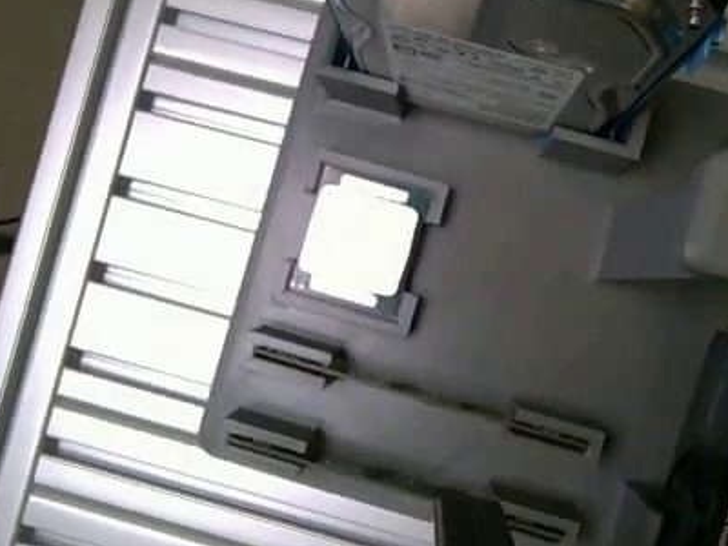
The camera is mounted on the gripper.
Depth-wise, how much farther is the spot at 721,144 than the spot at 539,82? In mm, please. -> 70 mm
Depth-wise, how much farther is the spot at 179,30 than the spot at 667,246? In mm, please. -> 126 mm
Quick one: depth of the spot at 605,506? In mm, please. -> 292 mm
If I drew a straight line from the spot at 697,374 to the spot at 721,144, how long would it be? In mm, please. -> 97 mm
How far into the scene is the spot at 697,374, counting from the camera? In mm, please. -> 288 mm
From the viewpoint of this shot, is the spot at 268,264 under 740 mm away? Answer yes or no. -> yes
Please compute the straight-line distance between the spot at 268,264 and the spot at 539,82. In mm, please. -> 142 mm
